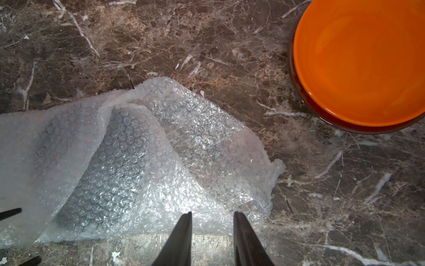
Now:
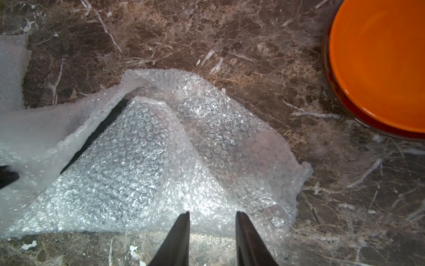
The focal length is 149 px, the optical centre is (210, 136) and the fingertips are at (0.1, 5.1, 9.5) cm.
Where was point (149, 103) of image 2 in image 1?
[129, 107]
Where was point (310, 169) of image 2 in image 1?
[282, 166]
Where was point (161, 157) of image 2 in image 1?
[142, 160]
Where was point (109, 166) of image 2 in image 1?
[88, 171]
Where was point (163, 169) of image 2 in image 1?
[144, 171]
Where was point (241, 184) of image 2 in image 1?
[220, 182]
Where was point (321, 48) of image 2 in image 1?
[288, 53]
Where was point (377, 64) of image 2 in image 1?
[334, 68]
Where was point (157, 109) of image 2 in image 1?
[137, 113]
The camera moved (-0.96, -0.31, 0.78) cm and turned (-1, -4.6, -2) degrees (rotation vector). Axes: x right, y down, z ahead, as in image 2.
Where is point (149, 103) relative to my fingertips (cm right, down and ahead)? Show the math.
In image 1: (129, 107)
Lens distortion: small
Corrected for the turn = (129, 107) rotated by (1, 4.6, 2) degrees = (145, 103)
Disparity in x = 145 - 149 = -4 px, too small to triangulate
Depth: about 17.8 cm
Right of the camera: about -7.3 cm
Down from the camera: about -3.7 cm
Offset = (right, down, depth) - fingertips = (-7.3, -3.7, 17.8) - (0.1, 5.1, 9.5) = (-7.4, -8.8, 8.3) cm
Between the fingers? no
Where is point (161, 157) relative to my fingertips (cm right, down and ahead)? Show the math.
In image 1: (142, 160)
Lens distortion: small
Corrected for the turn = (142, 160) rotated by (1, 4.6, 2) degrees = (155, 155)
Disparity in x = 155 - 161 = -6 px, too small to triangulate
Depth: about 16.6 cm
Right of the camera: about -5.4 cm
Down from the camera: about 2.2 cm
Offset = (right, down, depth) - fingertips = (-5.4, 2.2, 16.6) - (0.1, 5.1, 9.5) = (-5.5, -2.9, 7.1) cm
Between the fingers? no
